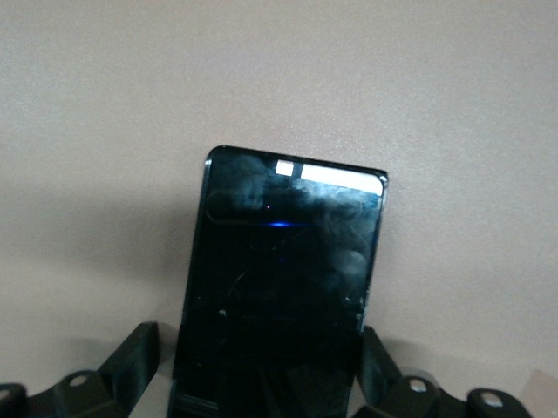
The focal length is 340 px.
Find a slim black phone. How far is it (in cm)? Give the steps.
Position in the image: (268, 347)
Edge pixels: (189, 280), (364, 308)
Apparent size = √((364 - 189)² + (308 - 280)²) = 177 px
True size ≈ 6.9 cm
Distance from the camera = focal length · true size / apparent size = 340 · 6.9 / 177 = 13.3 cm
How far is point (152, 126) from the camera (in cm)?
14.3
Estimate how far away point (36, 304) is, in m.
0.147
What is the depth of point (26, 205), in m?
0.145
